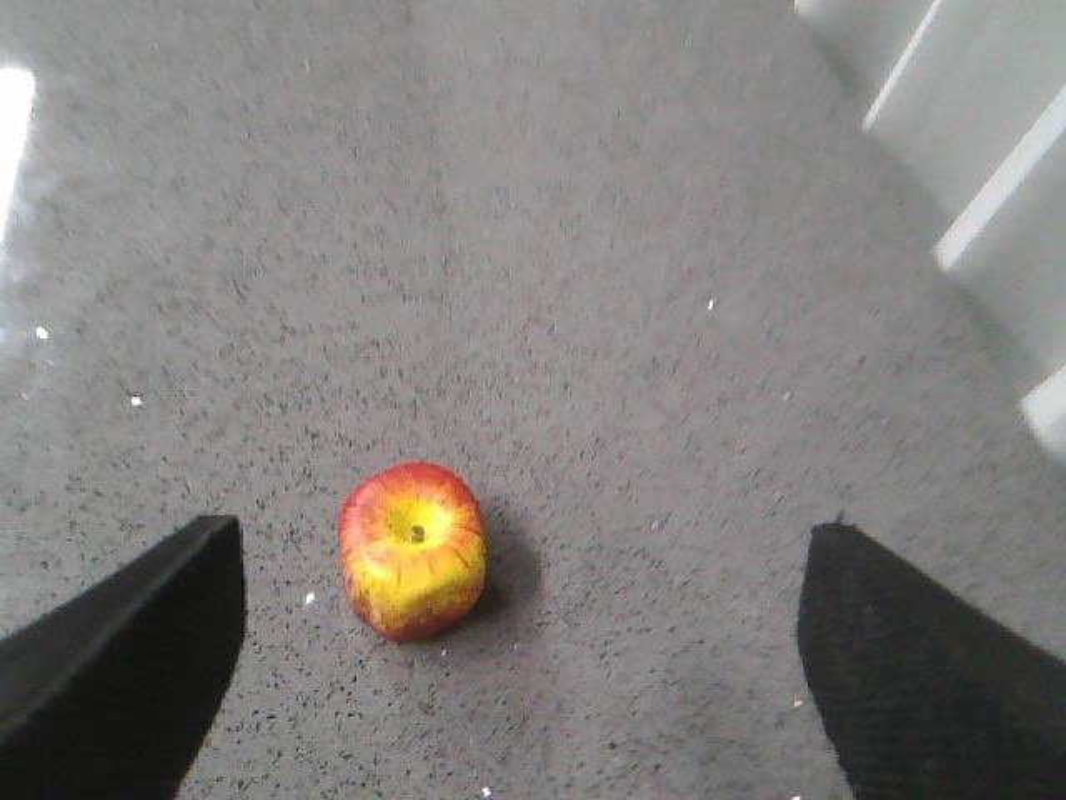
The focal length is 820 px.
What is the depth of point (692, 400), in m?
0.489
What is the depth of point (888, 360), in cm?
53.5
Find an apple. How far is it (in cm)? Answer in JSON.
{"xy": [408, 525], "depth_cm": 35.0}
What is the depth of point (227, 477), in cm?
41.4
